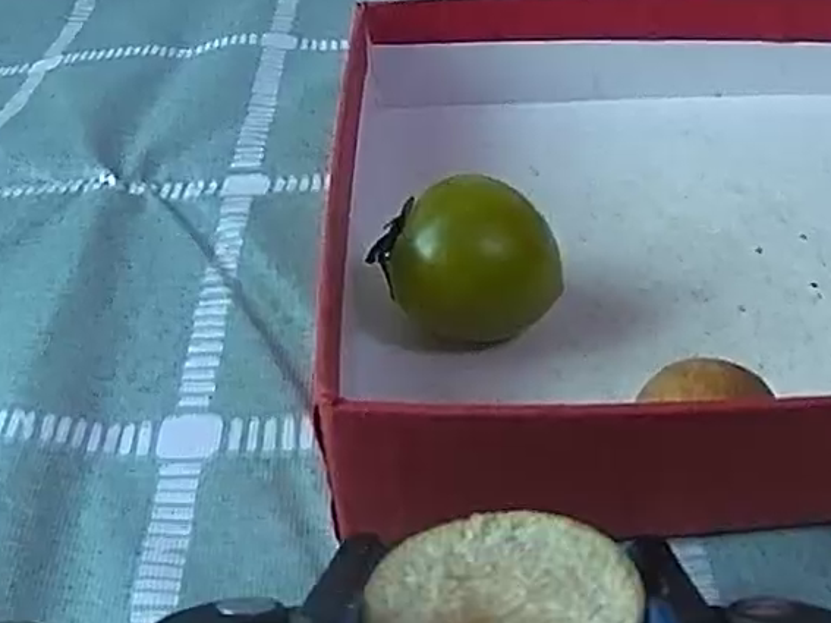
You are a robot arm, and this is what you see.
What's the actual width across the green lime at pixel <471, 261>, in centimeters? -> 3.5 centimeters.
